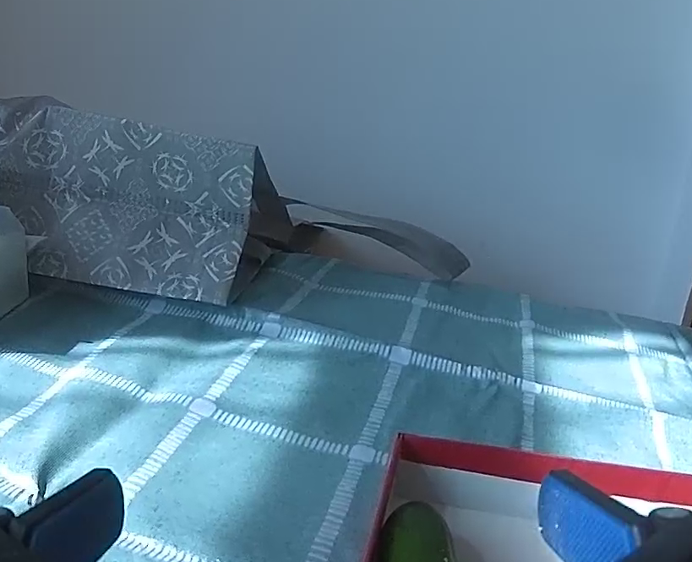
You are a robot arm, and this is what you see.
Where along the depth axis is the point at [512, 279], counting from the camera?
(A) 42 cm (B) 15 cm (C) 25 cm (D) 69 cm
D
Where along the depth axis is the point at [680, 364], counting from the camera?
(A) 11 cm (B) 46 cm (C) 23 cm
B
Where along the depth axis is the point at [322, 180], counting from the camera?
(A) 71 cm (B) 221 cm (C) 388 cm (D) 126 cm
A
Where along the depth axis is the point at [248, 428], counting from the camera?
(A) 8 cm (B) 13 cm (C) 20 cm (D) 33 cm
D
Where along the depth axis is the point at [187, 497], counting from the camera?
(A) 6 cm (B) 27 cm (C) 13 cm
B
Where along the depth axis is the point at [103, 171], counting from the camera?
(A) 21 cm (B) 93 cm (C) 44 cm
C
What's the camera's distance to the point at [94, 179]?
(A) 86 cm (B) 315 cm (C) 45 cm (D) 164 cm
C
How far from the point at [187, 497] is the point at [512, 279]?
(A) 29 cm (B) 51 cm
B
